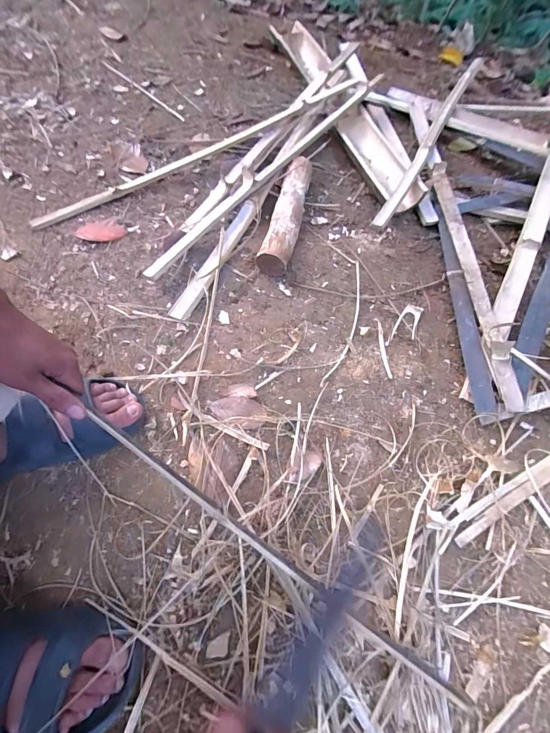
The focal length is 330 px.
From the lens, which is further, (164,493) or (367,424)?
(367,424)

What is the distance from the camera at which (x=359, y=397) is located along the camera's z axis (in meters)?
0.570

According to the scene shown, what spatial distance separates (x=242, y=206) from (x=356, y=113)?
43.5 cm

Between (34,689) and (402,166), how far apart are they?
1.090 metres

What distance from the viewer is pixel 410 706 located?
1.304 feet

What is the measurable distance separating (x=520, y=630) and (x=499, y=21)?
262.2 centimetres

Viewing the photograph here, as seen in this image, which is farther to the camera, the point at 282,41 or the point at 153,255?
the point at 282,41

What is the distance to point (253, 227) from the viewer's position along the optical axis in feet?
2.364

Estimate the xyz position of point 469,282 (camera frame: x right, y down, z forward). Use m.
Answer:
(0.383, -0.166, 0.657)

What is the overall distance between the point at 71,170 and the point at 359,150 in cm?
70.4

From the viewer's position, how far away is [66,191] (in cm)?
73.6

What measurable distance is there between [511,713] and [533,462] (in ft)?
1.049

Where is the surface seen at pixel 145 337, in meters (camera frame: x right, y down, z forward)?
(-0.232, -0.052, 0.596)

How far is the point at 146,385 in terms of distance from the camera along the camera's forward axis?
0.554 metres

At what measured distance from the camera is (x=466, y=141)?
2.831 ft

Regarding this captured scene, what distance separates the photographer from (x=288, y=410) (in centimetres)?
55.1

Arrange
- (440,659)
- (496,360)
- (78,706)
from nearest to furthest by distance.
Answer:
(78,706)
(440,659)
(496,360)

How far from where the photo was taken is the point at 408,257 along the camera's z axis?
0.730 meters

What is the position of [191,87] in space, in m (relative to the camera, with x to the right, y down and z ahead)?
(-0.250, -0.839, 1.007)

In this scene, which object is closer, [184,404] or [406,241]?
[184,404]

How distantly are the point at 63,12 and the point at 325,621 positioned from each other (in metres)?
1.893

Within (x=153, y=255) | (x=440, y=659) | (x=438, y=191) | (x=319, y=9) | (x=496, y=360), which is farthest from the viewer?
(x=319, y=9)

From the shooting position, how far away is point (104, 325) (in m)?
0.595
